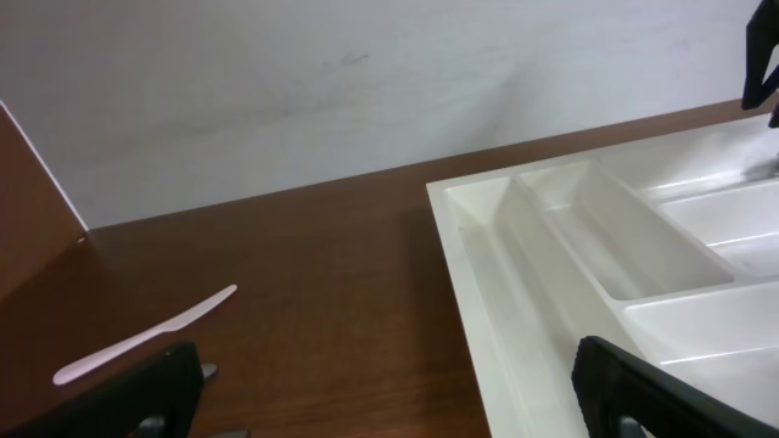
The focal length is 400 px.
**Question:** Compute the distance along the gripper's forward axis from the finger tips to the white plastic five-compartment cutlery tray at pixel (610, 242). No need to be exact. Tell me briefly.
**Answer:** Approximately 25 cm.

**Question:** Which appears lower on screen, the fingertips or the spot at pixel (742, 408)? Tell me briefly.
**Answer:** In the picture, the spot at pixel (742, 408) appears lower than the fingertips.

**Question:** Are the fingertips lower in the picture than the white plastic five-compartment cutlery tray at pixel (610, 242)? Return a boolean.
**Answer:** True.

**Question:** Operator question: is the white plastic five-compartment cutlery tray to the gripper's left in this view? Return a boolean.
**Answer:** False

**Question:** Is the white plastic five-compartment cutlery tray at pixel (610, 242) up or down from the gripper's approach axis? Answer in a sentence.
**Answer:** It's down.

